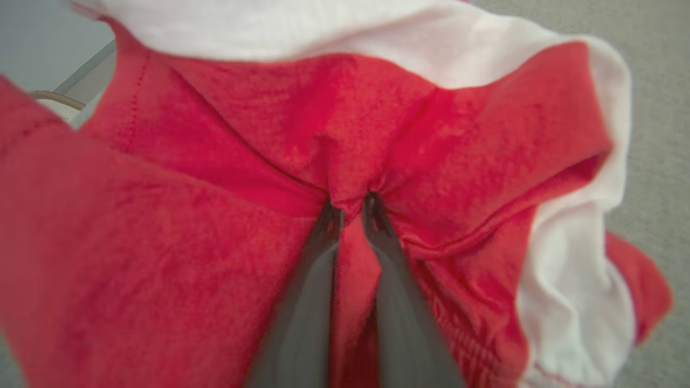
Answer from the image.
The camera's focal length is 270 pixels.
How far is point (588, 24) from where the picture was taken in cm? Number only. 12.9
